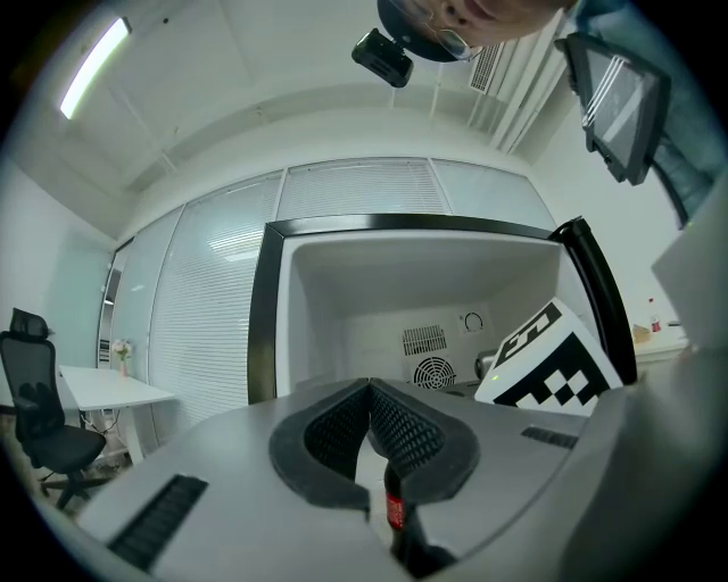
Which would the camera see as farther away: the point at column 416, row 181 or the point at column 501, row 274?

The point at column 416, row 181 is deeper.

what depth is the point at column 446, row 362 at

About 11.9 inches from the camera.

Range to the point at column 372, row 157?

It's 43.0 inches away.

